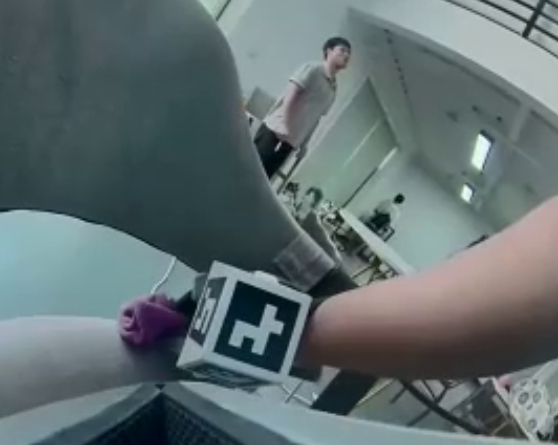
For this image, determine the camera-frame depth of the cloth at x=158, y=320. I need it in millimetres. Maybe 325 mm.
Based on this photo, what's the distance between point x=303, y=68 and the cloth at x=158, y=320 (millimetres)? roughly 2314 mm
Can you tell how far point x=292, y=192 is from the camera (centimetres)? It's roughly 527.3 cm from the lens.
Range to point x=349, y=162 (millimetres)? Depth: 5877 mm.
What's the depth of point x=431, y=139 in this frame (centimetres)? About 613.0 cm.
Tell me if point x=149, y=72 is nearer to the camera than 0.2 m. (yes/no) No.
